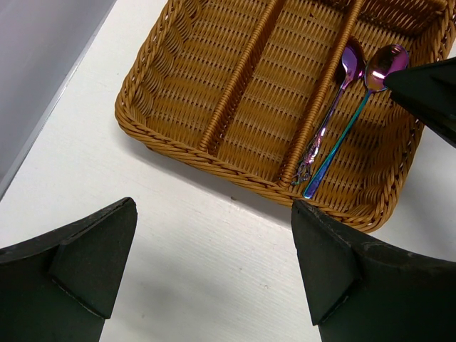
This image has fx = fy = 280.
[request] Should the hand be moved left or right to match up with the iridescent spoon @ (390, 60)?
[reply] Right.
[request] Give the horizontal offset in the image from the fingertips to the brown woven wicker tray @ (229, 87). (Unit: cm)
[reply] Right by 1.1 cm.
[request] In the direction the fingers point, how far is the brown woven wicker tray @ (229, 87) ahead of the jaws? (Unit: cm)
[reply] Around 16.4 cm.
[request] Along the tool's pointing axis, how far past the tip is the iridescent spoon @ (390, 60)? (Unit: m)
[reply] Around 0.217 m.
